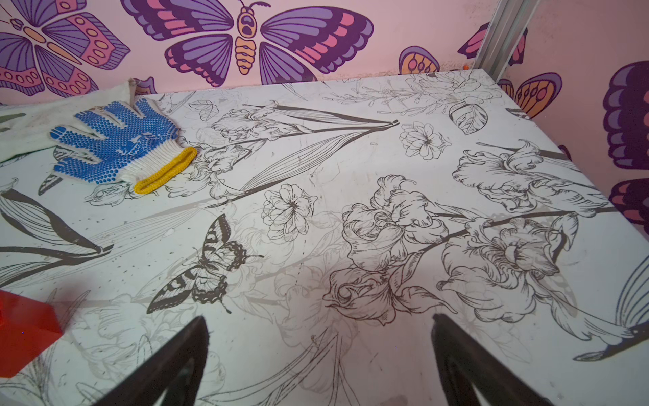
d_depth(the spot at x=123, y=131, the spot at x=286, y=313) (m) = 0.15
the spot at x=188, y=184 camera depth (m) = 0.26
depth reading for the spot at x=312, y=297 (m) = 0.18
the spot at x=333, y=163 distance from lens (m) = 0.26
